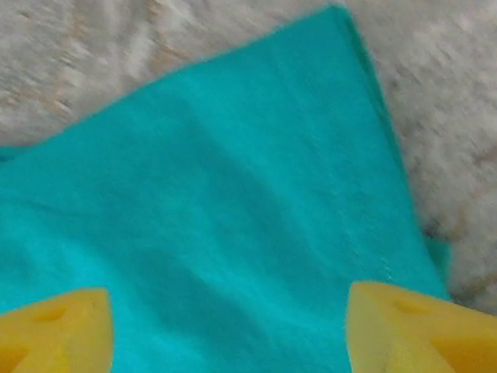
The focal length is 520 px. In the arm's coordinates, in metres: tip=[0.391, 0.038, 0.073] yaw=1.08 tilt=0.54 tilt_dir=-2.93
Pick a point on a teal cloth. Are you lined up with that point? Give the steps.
Teal cloth: pixel (226, 199)
Where the gripper would land: (295, 237)
Error right in the image ≈ -0.020 m
Error up in the image ≈ 0.010 m
Image right, in the arm's axes = (cos(yaw), sin(yaw)) = (cos(1.08), sin(1.08)) = (0.471, 0.882)
Image up, in the arm's axes = (-sin(yaw), cos(yaw)) = (-0.882, 0.471)
Move = error right · image right + error up · image up = -0.020 · (0.471, 0.882) + 0.010 · (-0.882, 0.471) = (-0.018, -0.013) m
Goal = tip + move = (0.391, 0.038) + (-0.018, -0.013) = (0.373, 0.025) m
Length of the move = √((-0.018)² + (-0.013)²) = 0.022 m
Lined up (within 0.02 m)? 0.022 ≥ 0.02, so no
